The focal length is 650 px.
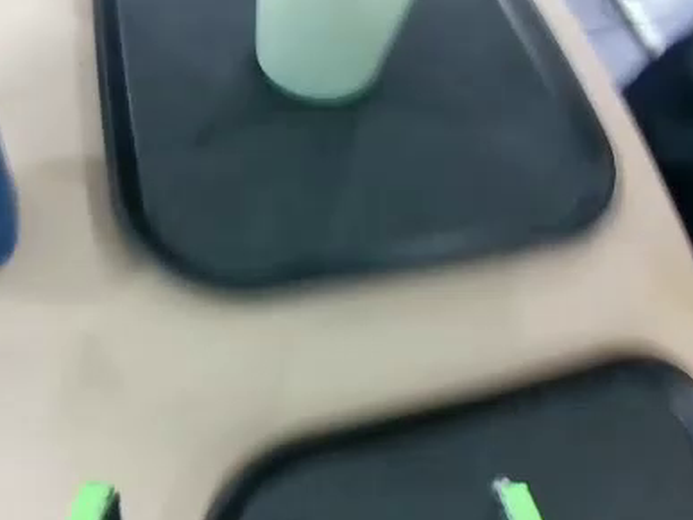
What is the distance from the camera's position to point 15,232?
0.272 meters

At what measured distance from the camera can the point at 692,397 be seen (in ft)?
0.972

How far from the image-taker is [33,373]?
251 mm

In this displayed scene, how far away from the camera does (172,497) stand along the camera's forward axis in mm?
242

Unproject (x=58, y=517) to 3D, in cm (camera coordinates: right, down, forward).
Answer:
(-11.6, 10.3, 22.9)

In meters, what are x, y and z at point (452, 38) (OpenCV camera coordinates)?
(0.064, -0.133, 0.371)

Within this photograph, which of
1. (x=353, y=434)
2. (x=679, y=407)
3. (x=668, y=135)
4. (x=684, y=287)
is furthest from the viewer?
(x=668, y=135)

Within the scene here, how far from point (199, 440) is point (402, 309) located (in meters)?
0.108

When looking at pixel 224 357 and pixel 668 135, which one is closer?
pixel 224 357

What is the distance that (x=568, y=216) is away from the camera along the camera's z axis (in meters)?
0.330

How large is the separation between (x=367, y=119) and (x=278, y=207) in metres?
0.072

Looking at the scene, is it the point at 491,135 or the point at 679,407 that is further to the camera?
the point at 491,135

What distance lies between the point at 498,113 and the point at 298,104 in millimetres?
113

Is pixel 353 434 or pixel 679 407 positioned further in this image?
pixel 679 407

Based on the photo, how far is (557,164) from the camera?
34.6 cm

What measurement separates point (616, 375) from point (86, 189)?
273 millimetres

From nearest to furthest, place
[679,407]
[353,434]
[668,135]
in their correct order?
[353,434] < [679,407] < [668,135]

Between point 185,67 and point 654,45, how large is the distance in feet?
6.082

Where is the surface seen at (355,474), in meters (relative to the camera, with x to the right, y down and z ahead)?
(0.004, 0.088, 0.257)

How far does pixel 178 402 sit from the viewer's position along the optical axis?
259 millimetres

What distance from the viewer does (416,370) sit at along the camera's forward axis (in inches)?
11.21

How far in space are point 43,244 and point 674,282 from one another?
330 millimetres

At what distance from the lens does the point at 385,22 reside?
0.934 ft
